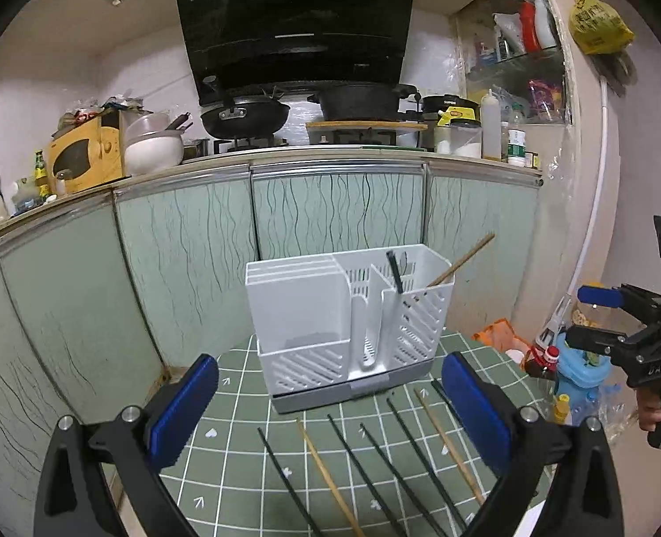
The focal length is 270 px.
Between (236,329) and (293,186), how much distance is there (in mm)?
470

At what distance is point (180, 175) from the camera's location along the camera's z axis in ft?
2.009

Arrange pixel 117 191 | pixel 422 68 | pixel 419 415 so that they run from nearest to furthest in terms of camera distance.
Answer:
1. pixel 419 415
2. pixel 117 191
3. pixel 422 68

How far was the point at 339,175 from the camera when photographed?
65.3 centimetres

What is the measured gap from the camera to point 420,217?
2.312 ft

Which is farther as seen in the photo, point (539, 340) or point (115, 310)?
point (539, 340)

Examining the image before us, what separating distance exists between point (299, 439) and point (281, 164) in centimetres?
58.8

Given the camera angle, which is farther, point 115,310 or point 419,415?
point 115,310

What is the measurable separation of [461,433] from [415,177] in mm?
597

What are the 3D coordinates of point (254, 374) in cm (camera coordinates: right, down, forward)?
(-11.9, 16.4, 38.9)

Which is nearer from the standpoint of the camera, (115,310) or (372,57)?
(115,310)

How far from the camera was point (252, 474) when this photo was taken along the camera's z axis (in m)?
0.232

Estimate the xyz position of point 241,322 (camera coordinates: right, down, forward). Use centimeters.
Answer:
(-27.3, 16.3, 79.5)

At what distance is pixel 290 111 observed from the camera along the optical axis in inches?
42.60

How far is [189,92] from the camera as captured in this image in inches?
38.54

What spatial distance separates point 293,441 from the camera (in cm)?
28.0

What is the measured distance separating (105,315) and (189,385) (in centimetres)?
77.3

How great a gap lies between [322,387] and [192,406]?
26.6 centimetres

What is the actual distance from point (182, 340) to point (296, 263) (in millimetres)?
729

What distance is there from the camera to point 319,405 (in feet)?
1.072

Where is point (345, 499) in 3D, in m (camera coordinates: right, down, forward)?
(0.016, 0.240, 0.208)

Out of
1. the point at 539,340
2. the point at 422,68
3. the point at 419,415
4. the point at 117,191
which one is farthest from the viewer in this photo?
the point at 422,68

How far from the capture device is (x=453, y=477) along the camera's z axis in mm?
217
